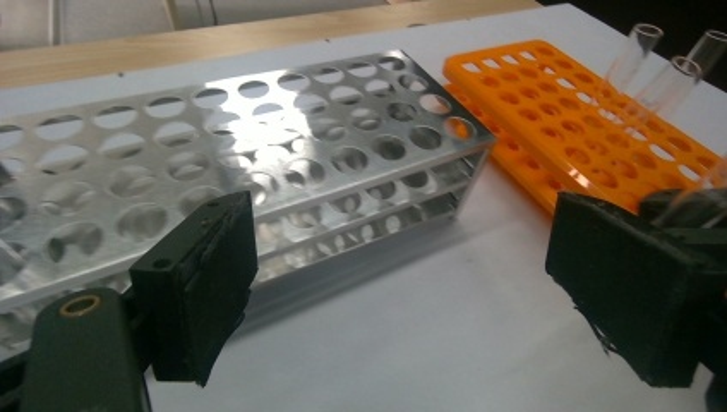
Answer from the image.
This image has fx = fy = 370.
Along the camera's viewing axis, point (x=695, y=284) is 61 mm out.
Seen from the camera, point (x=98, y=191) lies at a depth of 153 mm.
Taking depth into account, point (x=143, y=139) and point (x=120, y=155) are 12 mm apart.
